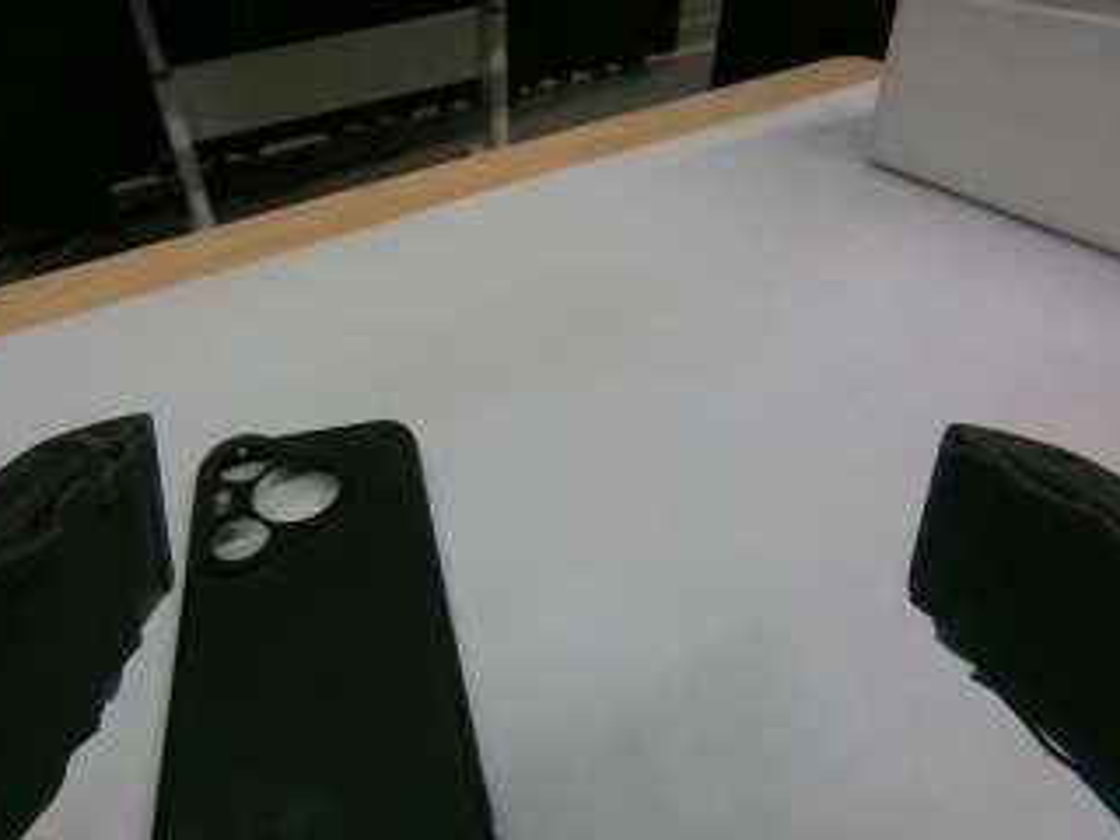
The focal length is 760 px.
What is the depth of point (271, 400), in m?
0.308
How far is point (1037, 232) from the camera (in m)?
0.377
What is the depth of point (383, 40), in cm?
169.5
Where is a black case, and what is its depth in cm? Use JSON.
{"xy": [323, 645], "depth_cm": 20.9}
